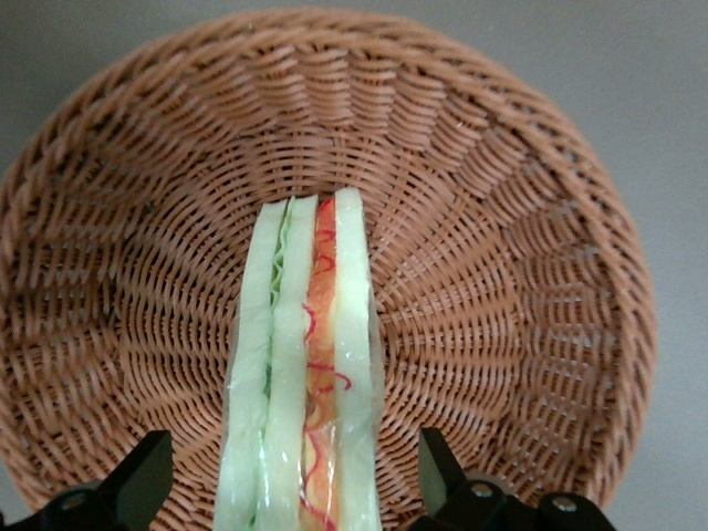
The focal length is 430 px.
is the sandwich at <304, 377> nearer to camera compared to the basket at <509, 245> Yes
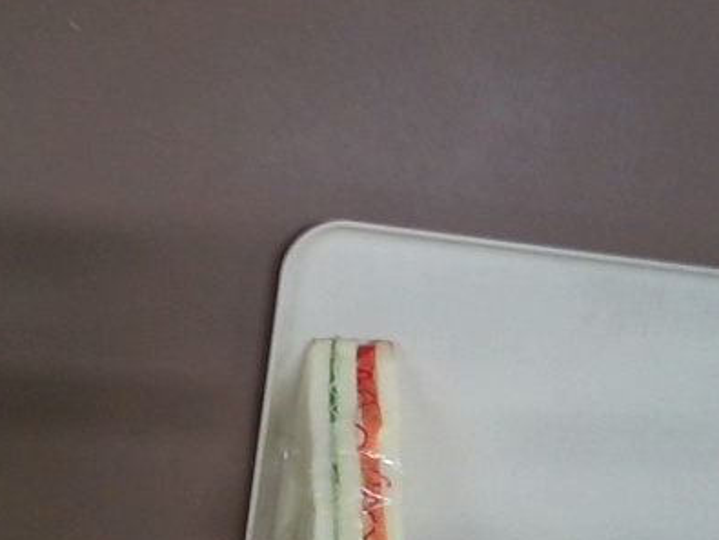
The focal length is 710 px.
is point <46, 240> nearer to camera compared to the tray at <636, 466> Yes
